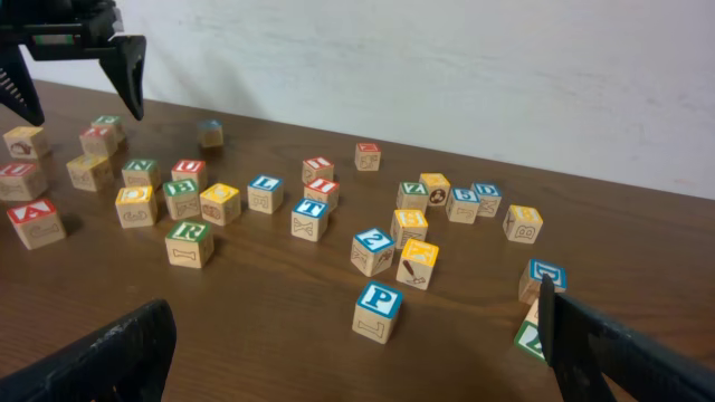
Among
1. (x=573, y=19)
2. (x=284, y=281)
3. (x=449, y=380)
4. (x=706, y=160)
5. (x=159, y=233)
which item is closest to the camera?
(x=449, y=380)

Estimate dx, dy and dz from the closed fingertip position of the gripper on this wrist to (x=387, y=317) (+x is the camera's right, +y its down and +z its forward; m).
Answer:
(0.024, 0.052, 0.171)

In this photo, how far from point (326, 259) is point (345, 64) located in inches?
13.75

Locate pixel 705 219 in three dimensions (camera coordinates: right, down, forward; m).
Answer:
(0.496, 0.028, 0.507)

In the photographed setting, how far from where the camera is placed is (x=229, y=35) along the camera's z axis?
0.587 m

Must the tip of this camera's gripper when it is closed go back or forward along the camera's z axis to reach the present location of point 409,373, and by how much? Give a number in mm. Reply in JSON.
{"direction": "forward", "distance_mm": 169}

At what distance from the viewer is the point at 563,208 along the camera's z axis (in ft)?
1.617

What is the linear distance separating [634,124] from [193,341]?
0.636 meters

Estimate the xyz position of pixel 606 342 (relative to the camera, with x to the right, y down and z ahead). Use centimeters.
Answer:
(5.1, 2.9, 7.3)

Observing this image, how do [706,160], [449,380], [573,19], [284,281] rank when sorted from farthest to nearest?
[706,160] → [573,19] → [284,281] → [449,380]

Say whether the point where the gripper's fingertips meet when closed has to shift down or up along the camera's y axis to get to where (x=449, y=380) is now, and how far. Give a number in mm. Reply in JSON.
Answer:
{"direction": "down", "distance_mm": 96}

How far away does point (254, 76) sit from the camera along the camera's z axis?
0.613 metres

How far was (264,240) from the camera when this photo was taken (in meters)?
0.370

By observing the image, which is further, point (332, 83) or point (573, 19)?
point (332, 83)

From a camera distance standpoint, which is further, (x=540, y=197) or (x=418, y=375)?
(x=540, y=197)

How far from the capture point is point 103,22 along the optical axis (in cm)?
31.2

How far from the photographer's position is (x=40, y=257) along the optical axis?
0.318 meters

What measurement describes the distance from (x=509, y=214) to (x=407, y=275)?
16.4 centimetres

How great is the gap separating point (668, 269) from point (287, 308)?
16.50 inches

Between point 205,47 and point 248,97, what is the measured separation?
0.105m

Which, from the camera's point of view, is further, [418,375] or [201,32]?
[201,32]

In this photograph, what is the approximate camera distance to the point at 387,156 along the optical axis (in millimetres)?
568

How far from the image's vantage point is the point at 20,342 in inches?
9.90

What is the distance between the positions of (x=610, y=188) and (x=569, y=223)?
169mm

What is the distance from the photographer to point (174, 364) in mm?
250

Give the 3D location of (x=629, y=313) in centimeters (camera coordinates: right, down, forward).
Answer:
(26.0, 10.7, 33.8)

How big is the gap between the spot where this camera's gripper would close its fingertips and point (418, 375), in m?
0.198
